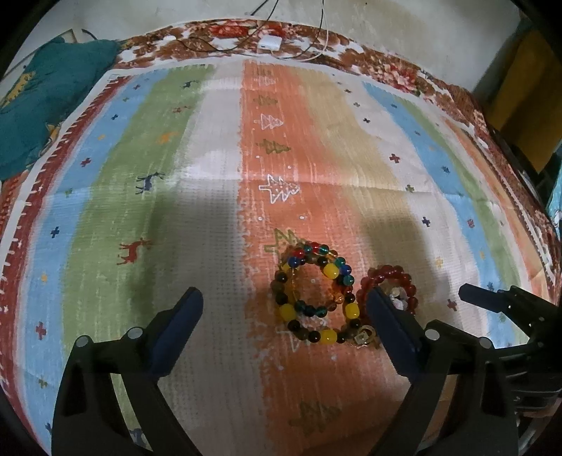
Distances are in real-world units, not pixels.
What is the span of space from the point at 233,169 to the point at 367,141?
226 millimetres

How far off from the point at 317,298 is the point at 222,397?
0.11 meters

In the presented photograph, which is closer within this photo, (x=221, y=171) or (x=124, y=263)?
(x=124, y=263)

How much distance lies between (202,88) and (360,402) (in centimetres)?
49.6

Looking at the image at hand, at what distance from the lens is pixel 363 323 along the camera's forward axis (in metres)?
0.17

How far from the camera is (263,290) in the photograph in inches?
6.65

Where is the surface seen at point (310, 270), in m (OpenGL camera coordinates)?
(0.023, -0.034, -0.186)

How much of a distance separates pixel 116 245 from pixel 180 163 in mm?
114

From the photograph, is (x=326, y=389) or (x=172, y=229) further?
(x=172, y=229)

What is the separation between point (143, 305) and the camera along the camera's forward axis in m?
0.14

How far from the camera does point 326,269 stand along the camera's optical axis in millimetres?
185

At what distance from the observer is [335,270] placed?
184mm

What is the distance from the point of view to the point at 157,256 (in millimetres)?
162

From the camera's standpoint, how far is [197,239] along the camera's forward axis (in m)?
0.18

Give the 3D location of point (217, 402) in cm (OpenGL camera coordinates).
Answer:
(-4.9, -12.5, -11.5)

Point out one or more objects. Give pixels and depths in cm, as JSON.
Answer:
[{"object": "striped cloth", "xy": [218, 225], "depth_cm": 19.0}]

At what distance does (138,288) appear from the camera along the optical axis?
14.5 centimetres

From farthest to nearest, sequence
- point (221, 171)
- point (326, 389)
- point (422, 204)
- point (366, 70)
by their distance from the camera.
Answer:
point (366, 70) → point (422, 204) → point (221, 171) → point (326, 389)
